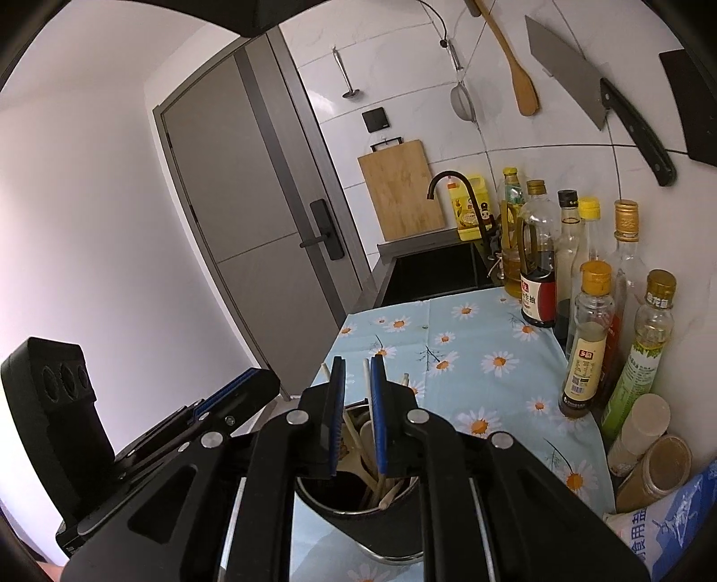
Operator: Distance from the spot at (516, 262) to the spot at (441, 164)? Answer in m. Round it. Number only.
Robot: 0.61
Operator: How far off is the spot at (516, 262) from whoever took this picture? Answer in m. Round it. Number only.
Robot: 0.50
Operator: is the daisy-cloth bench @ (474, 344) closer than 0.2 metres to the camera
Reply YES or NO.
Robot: NO
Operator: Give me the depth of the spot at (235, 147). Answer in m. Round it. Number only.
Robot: 1.10
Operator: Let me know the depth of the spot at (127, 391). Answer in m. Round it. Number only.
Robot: 0.90
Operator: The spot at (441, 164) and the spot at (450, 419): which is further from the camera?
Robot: spot at (441, 164)
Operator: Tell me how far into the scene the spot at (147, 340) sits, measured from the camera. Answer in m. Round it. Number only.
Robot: 1.08
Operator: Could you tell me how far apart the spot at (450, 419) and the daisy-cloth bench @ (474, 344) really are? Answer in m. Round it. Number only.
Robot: 0.17
